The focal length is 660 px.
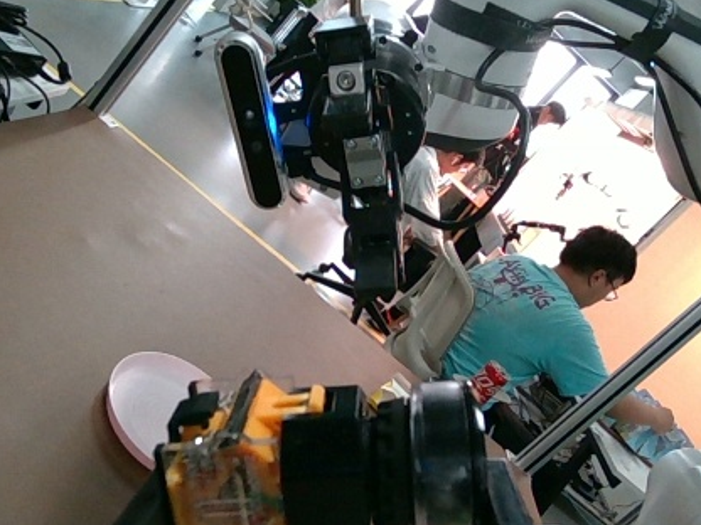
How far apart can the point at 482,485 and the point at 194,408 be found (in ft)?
0.212

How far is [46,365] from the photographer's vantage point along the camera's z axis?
723 millimetres

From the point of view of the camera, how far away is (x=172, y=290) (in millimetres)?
1026

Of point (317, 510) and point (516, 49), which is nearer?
point (317, 510)

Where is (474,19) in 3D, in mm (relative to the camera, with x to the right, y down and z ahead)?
(86, -169, 444)

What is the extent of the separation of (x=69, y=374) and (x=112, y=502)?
16.1cm

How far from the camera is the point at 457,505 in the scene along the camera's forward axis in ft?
0.443

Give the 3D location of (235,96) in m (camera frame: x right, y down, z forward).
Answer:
(-0.066, -0.095, 0.372)

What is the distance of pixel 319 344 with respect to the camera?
1.255 meters

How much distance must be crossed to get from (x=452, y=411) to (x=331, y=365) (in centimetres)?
109.3

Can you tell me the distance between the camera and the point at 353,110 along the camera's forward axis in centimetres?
35.4

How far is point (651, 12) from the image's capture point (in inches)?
17.41

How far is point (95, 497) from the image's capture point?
64.1 cm

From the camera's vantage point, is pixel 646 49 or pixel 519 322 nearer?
pixel 646 49

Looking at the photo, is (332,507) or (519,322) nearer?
(332,507)

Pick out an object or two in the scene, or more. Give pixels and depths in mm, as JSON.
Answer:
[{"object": "orange switch", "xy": [275, 485], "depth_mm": 133}]

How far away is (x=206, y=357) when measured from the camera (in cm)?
95.2

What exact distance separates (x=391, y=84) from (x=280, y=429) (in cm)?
28.0
